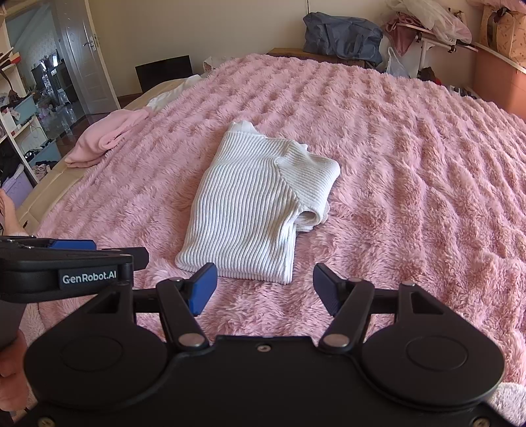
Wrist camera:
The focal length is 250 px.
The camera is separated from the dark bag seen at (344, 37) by 46.7 inches.
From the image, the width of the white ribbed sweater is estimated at 6.5 inches.
